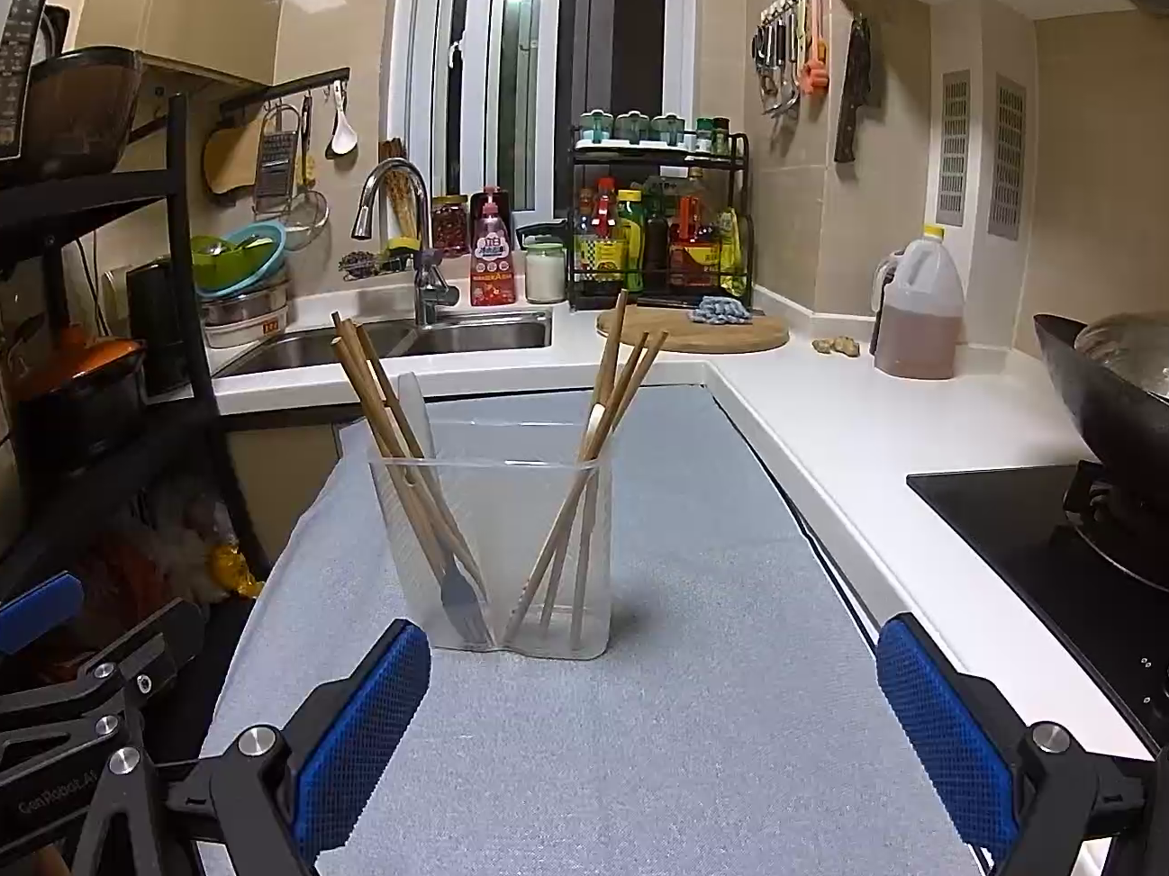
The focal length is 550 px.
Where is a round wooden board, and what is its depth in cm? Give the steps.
Pixel: (684, 336)
Endpoints: (623, 326), (788, 339)
Apparent size = √((788 - 623)² + (339 - 326)²) = 166 px
Physical size ≈ 28.9 cm
Depth = focal length × physical size / apparent size = 550 × 28.9 / 166 = 95.8 cm
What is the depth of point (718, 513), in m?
0.529
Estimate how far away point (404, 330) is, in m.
1.122
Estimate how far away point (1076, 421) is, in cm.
39.0
